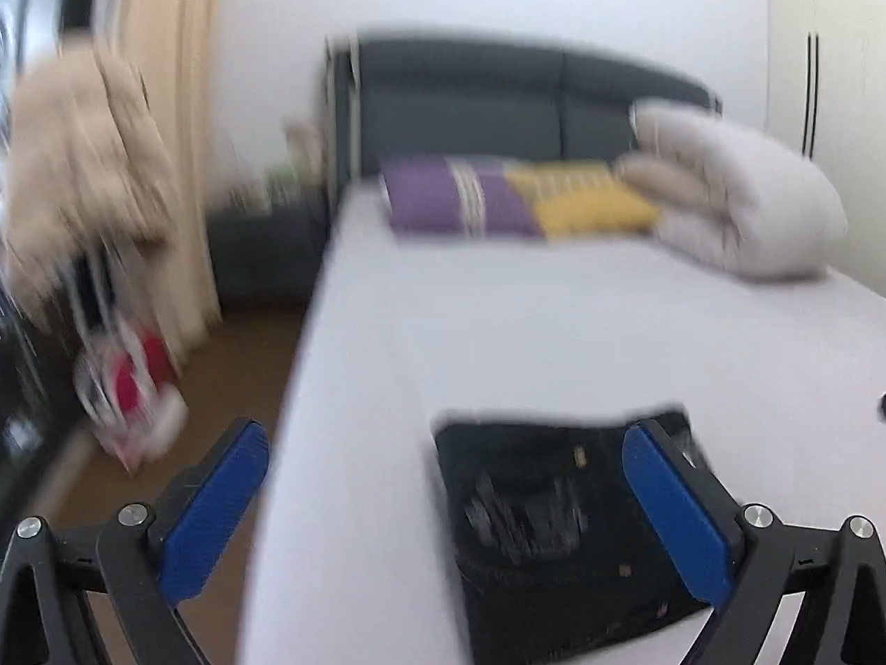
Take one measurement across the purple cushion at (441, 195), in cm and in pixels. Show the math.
Physical size ≈ 46.6 cm
Edges: (386, 193), (522, 198)
Apparent size = sqrt((522 - 386)^2 + (198 - 193)^2) = 136 px
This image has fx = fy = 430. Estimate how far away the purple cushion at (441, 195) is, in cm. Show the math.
Distance = focal length * physical size / apparent size = 430 * 46.6 / 136 = 147.3 cm
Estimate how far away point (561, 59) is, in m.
1.902
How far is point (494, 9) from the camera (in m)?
1.774
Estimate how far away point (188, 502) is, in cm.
6.9
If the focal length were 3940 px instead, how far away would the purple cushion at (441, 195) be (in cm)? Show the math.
Distance = focal length * physical size / apparent size = 3940 * 46.6 / 136 = 1350.0 cm
